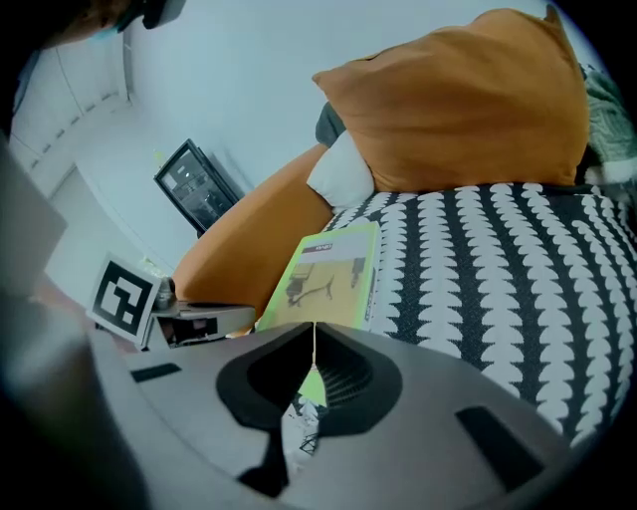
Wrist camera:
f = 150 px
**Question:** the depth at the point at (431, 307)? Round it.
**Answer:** ~0.13 metres

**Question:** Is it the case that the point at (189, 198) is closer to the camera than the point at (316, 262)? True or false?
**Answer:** false

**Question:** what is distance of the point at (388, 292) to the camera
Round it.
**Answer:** ~0.17 metres

